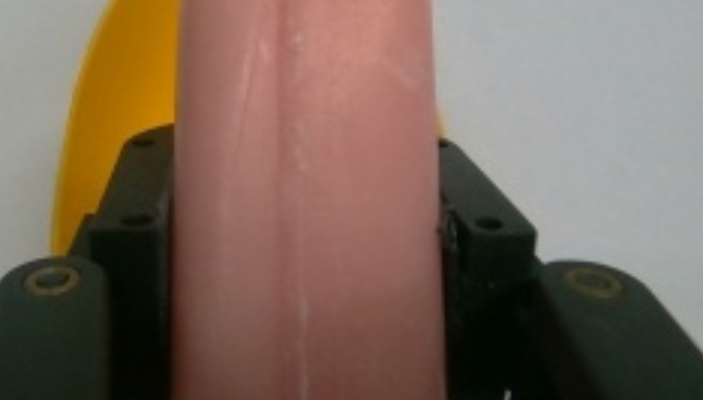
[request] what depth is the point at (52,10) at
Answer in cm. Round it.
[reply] 17 cm
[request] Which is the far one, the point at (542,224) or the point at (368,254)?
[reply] The point at (542,224)
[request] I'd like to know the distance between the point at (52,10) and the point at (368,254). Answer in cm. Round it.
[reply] 14 cm
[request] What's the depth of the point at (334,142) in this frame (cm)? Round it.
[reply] 6 cm
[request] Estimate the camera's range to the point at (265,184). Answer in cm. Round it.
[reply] 6 cm
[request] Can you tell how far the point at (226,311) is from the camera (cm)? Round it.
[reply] 6 cm
